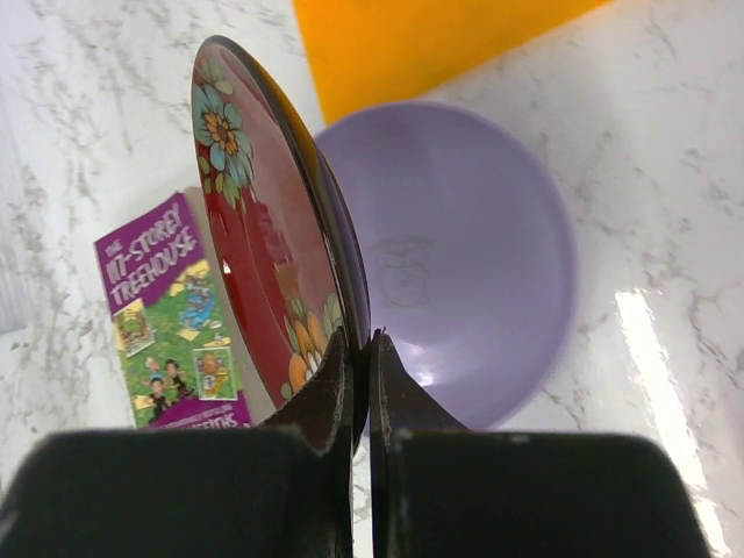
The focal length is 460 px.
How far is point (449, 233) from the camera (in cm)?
27.2
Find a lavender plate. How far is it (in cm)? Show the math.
Position in the image: (460, 220)
Opposite edges: (419, 102), (512, 411)
Size in pixels = √((512 − 419)² + (411 − 102)²) = 323 px
Actual size ≈ 18.1 cm
Depth = focal length × actual size / size in pixels = 460 × 18.1 / 323 = 25.8 cm
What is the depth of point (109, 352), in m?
0.416
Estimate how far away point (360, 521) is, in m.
0.088
